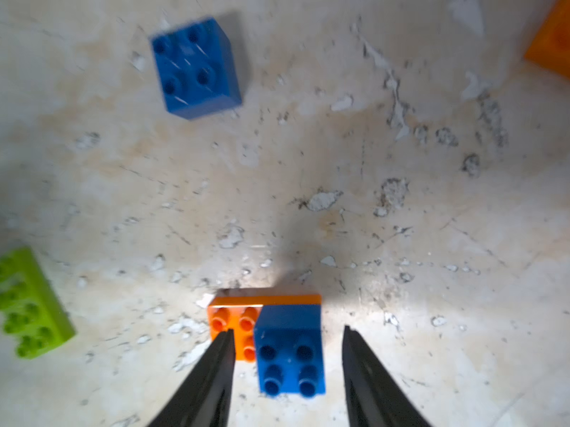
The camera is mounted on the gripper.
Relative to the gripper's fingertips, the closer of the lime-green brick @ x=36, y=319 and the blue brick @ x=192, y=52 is the blue brick.
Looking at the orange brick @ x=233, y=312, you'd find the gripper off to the right in this shot.
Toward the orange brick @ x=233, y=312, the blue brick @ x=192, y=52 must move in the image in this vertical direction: down.
